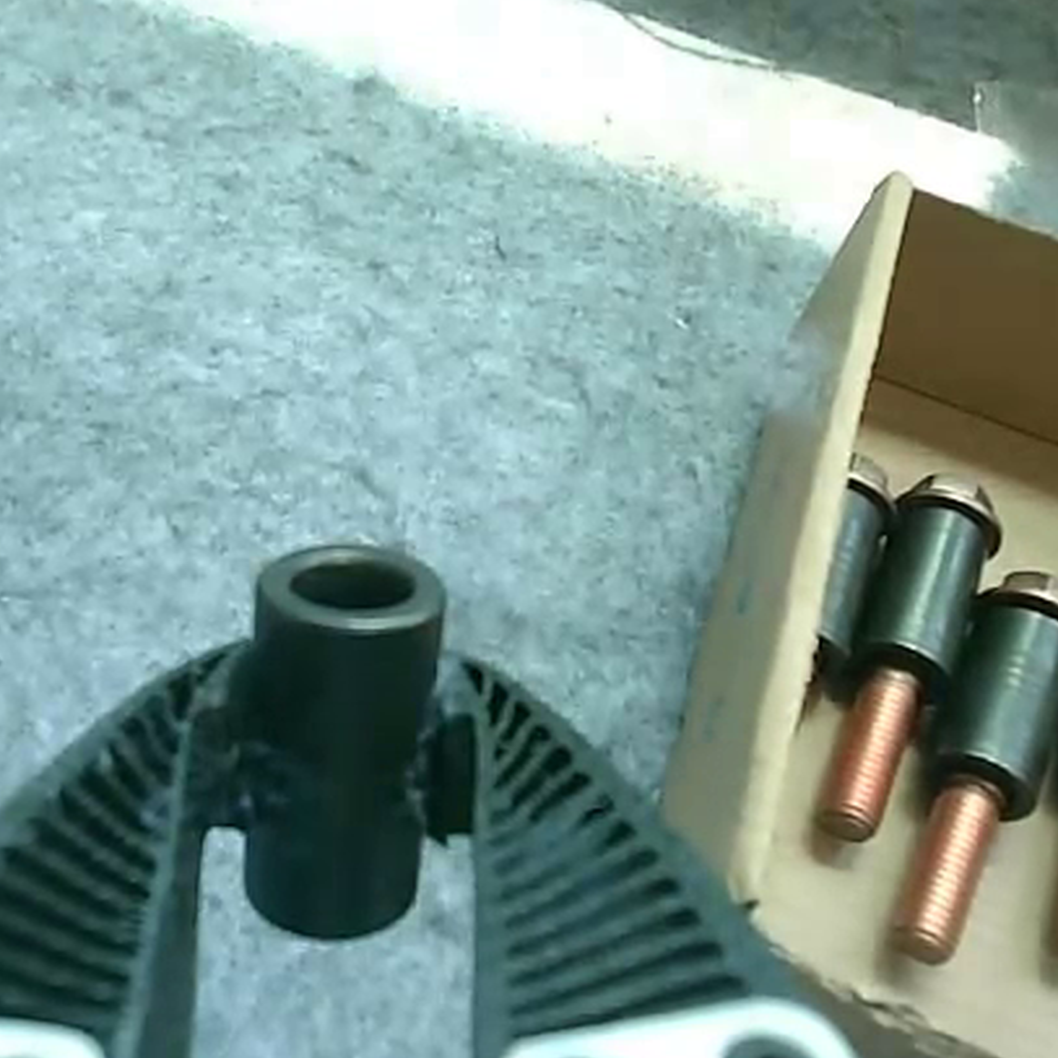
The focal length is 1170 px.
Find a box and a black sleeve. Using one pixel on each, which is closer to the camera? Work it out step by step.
Box: pixel (765, 612), depth ≈ 17.4 cm
Black sleeve: pixel (341, 726), depth ≈ 10.9 cm
Comparison: 10.9 < 17.4
Answer: black sleeve
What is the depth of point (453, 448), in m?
0.236
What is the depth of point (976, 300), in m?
0.239
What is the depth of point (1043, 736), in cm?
19.6
